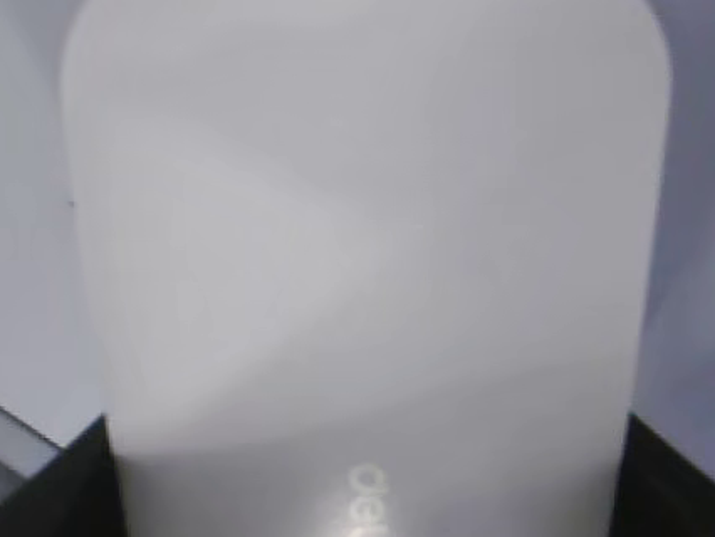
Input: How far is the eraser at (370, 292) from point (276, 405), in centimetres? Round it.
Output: The distance is about 2 centimetres.
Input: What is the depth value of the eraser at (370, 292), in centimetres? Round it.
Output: Roughly 9 centimetres from the viewpoint.
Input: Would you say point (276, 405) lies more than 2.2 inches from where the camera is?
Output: yes
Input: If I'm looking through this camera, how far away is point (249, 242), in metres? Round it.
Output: Roughly 0.09 metres.
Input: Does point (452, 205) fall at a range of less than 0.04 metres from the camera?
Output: no
